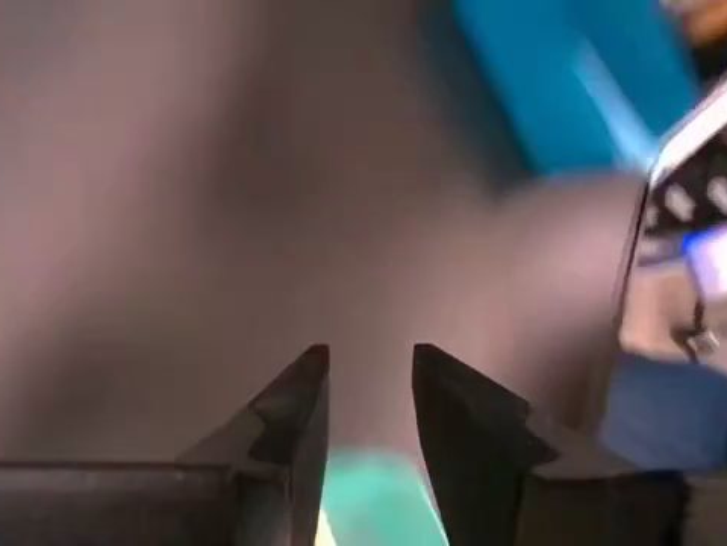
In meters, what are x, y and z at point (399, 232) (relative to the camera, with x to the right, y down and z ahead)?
(0.022, -0.025, 0.311)

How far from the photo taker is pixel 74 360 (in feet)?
0.68

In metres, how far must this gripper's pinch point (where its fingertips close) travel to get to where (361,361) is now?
0.18

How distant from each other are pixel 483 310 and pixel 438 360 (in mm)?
257

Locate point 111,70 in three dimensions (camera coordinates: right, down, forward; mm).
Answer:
(-122, -98, 228)

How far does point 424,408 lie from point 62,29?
0.24 metres

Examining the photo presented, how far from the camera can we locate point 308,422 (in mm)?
69

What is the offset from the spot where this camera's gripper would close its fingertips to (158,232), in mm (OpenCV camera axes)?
(-101, -40, 122)

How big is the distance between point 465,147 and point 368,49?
95 mm

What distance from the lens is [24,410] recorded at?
0.20m

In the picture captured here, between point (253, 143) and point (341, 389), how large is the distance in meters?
0.14

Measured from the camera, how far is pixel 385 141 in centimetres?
31.3

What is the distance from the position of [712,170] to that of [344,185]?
1.649ft

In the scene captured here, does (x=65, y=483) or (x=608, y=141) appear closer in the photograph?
(x=65, y=483)

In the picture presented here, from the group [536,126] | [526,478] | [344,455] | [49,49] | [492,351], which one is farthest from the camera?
[536,126]

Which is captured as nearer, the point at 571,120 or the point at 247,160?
the point at 247,160

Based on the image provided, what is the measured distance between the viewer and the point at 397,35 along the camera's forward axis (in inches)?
12.89

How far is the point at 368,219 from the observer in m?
0.30

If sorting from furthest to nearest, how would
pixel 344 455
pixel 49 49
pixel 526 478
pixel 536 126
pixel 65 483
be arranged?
pixel 536 126, pixel 344 455, pixel 49 49, pixel 526 478, pixel 65 483

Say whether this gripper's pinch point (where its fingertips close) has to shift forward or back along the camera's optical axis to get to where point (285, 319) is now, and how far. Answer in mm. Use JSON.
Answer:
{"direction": "forward", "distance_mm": 154}

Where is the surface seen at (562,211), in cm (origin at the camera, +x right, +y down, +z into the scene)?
(15.6, -4.8, 40.1)

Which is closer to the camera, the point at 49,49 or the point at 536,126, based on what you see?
the point at 49,49

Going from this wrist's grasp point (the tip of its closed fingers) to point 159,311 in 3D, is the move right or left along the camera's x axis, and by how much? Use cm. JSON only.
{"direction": "left", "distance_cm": 9.9}

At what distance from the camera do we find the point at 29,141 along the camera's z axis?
0.21m

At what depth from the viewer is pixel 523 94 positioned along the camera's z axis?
1.230 ft

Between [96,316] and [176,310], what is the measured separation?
0.118 ft

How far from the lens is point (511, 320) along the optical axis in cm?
35.7
